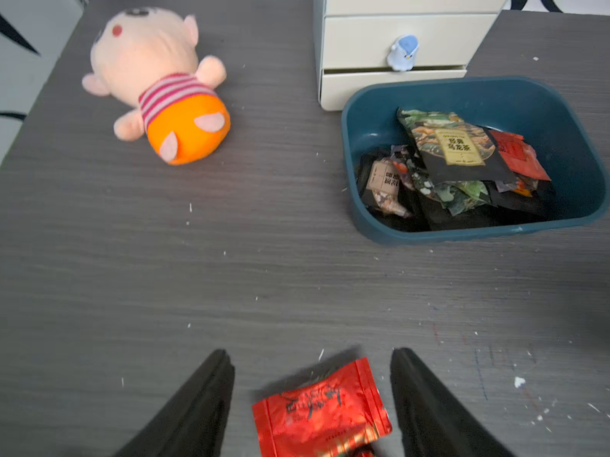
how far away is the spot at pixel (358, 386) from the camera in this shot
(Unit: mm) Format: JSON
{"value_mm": 220}
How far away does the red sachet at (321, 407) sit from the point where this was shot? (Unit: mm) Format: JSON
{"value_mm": 215}
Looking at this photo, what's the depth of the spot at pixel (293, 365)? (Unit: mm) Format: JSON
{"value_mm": 243}
